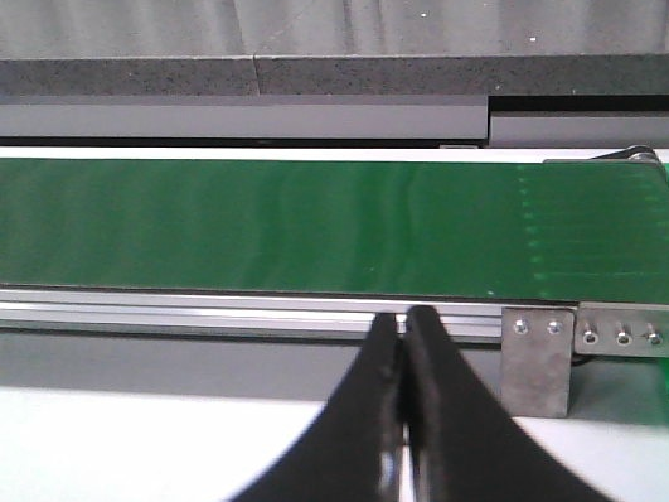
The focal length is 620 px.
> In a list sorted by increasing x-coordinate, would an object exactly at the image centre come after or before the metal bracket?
before
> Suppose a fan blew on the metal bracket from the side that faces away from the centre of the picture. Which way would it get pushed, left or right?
left
